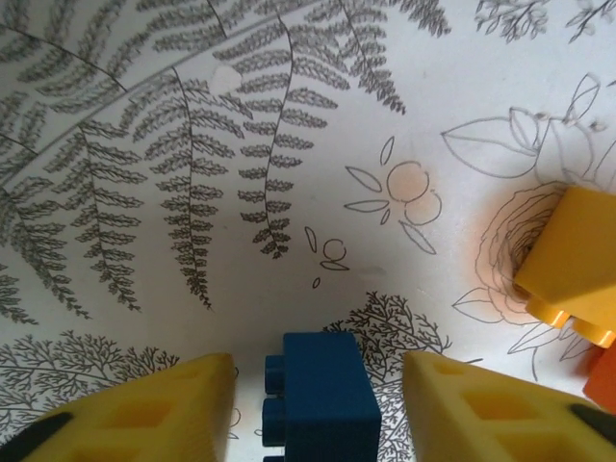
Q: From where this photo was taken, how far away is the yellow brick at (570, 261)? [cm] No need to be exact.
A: 9 cm
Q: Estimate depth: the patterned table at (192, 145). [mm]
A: 85 mm
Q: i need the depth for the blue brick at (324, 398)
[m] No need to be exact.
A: 0.08 m
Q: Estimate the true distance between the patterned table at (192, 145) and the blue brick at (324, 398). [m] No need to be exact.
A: 0.06 m
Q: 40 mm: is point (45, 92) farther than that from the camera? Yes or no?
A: Yes
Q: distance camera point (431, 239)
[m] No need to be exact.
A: 0.10 m
